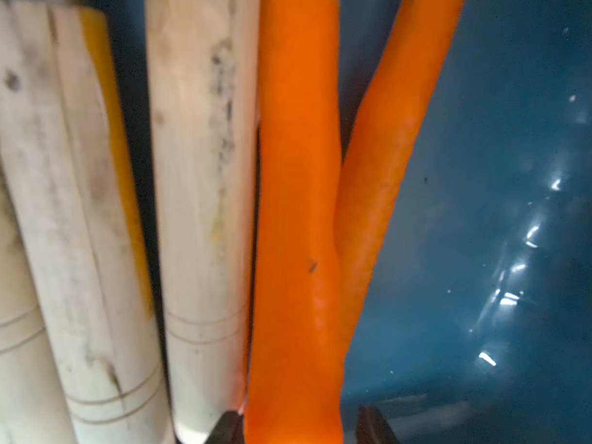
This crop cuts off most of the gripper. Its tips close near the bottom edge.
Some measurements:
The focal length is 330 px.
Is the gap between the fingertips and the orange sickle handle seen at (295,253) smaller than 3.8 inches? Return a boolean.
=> True
